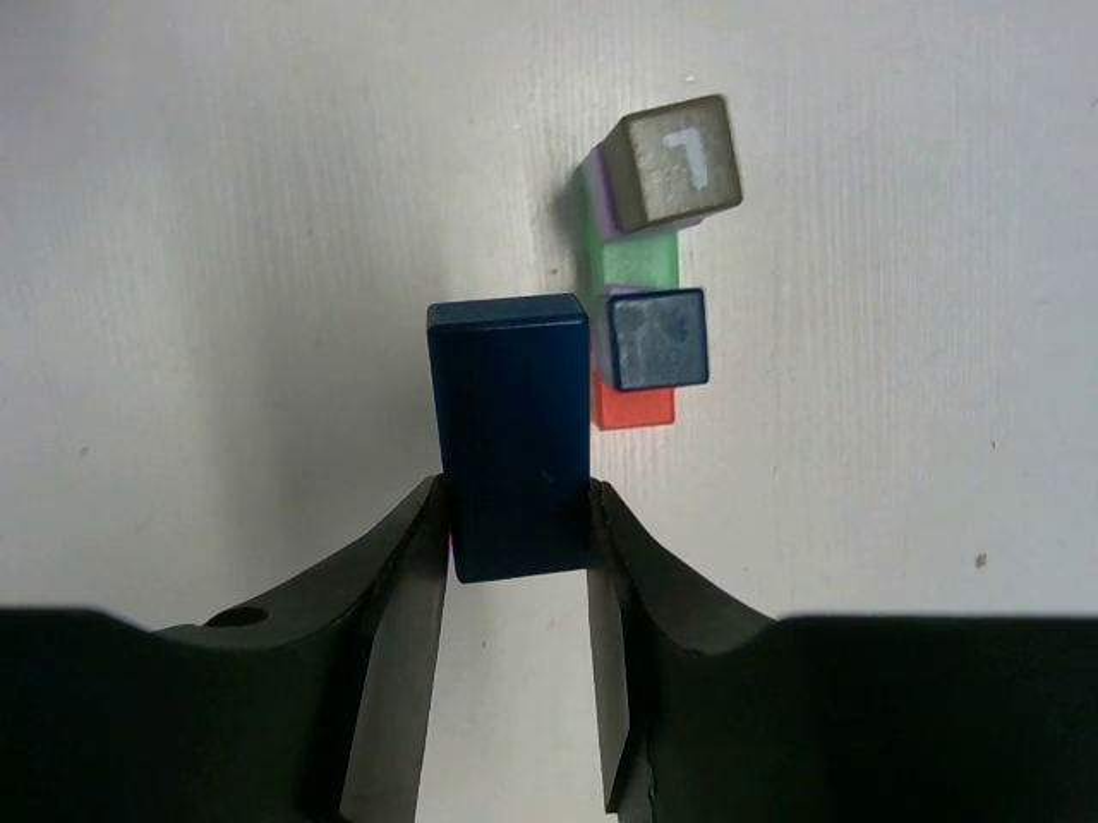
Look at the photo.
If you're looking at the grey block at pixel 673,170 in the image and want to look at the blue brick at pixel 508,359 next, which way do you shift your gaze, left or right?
left
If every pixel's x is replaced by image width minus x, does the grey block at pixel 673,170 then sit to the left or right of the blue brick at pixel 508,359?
left
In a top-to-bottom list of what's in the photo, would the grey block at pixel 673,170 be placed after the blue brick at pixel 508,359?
no
